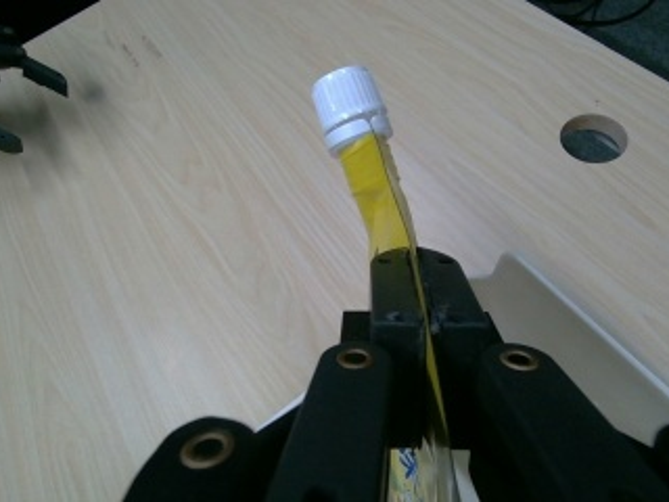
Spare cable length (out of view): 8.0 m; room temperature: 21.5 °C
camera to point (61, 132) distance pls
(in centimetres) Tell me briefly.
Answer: Its depth is about 48.9 centimeters.
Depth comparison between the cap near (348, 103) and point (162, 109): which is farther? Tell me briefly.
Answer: Point (162, 109) is further away.
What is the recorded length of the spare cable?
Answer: The recorded length of the spare cable is 8.0 m.
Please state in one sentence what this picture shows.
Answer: The picture shows a black robotic gripper holding a yellow flexible package with a white ribbed cap above a light wood-grain table.
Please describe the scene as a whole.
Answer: A black gripper extends from the bottom of the view, its jaws closed around a yellow flexible package topped with a white cap. Beneath it is a light wood-grain table with a round hole on the right, and a pale tray-like object lies partly behind the gripper. Other black mechanical parts are visible at the upper left, and dark cables can be seen beyond the table at the upper right.
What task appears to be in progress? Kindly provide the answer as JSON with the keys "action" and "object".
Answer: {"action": "grasping and holding", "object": "yellow flexible package with a white cap"}
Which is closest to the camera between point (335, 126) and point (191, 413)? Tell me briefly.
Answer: It looks like point (335, 126) is nearer.
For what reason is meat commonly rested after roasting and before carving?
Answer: Meat is commonly rested so that it retains more of its juices when it is carved.
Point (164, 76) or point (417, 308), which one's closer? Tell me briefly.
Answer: Point (417, 308) sits closer.
